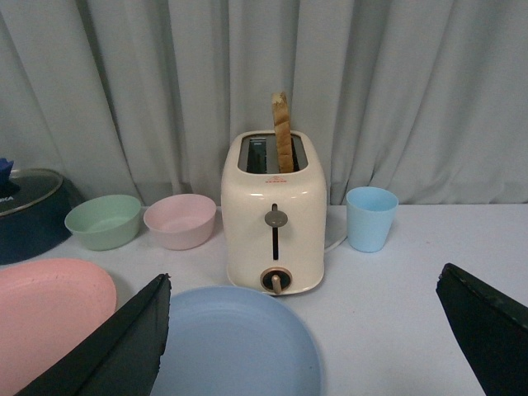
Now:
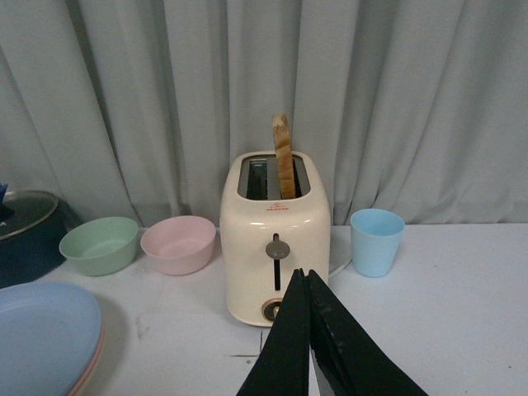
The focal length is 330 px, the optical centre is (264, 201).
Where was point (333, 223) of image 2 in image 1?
[330, 202]
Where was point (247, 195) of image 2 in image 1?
[247, 170]
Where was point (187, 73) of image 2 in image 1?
[189, 52]
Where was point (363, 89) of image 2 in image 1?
[360, 70]
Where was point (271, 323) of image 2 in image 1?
[269, 292]
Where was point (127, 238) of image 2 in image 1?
[130, 214]
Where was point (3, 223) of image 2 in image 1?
[10, 198]
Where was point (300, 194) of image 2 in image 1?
[298, 169]
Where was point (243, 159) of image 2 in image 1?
[243, 137]
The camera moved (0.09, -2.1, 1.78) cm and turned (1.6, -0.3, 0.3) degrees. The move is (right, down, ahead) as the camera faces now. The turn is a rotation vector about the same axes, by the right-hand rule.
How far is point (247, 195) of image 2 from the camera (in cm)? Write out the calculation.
Match in image 1: (247, 170)
Lens distortion: small
Without the rotation = (247, 170) rotated by (-1.6, 0.3, -0.3) degrees = (249, 179)
Shift in y = 179 - 195 = -16 px
Pixels from centre = 179 - 201 = -22 px
Depth = (focal length * move down - pixels from centre * move ahead) / shift = (330 * (-2.1) - (-22) * 1.78) / (-16) = (-693 - (-39.16)) / (-16) = -653.84 / (-16) = 40.9 cm
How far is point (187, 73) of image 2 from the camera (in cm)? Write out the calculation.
Match in image 1: (189, 52)
Lens distortion: small
Without the rotation = (189, 52) rotated by (-1.6, 0.3, -0.3) degrees = (191, 64)
Shift in y = 64 - 73 = -9 px, too small to triangulate
Depth by eye ~ 46.7 cm
